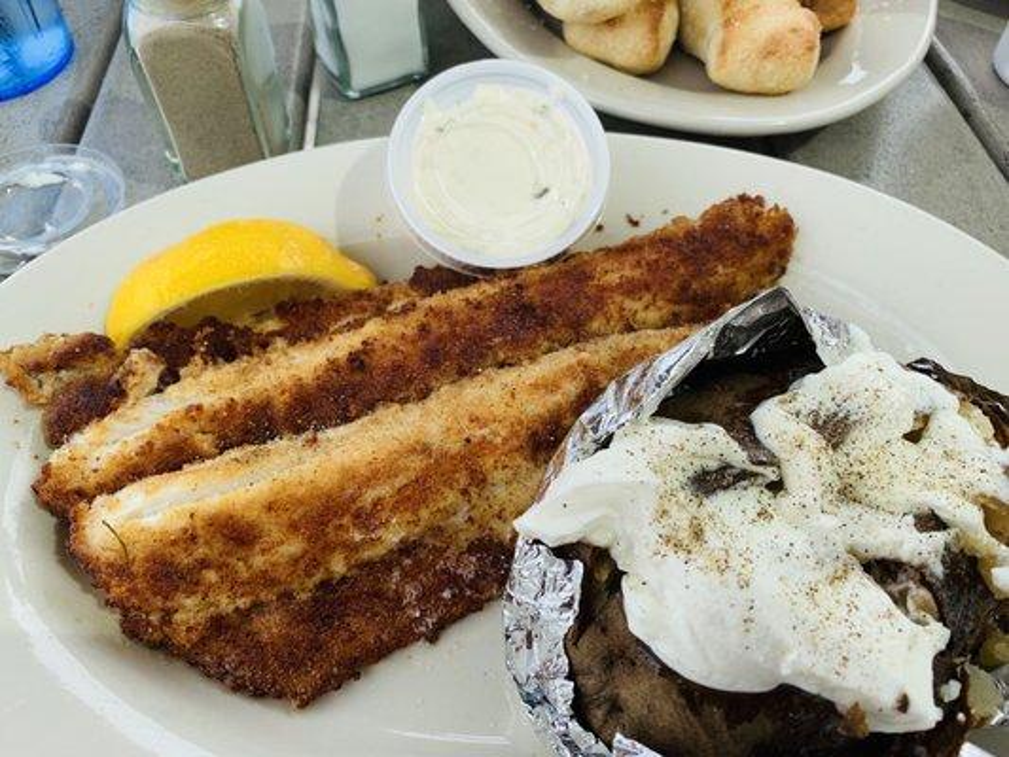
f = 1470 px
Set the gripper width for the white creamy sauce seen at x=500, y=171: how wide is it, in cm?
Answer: ~5.2 cm.
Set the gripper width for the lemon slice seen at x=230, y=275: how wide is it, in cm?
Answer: ~2.7 cm.
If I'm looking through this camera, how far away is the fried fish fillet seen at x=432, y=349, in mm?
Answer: ~406 mm.
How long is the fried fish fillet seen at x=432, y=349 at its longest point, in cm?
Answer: ~21.9 cm.
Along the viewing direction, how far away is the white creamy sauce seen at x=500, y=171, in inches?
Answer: ~16.8 in.
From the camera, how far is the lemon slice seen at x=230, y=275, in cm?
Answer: ~40.7 cm.
